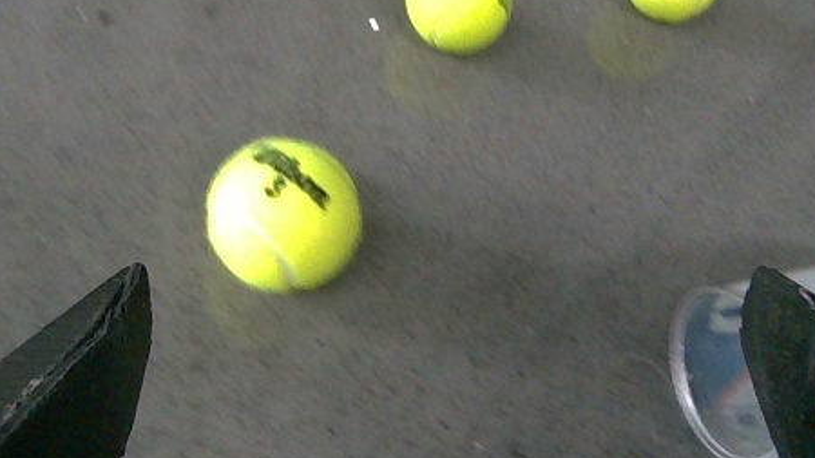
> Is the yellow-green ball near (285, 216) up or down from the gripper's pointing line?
down
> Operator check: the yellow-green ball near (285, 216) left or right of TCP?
left
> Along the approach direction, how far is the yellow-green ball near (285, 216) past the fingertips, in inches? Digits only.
6.6
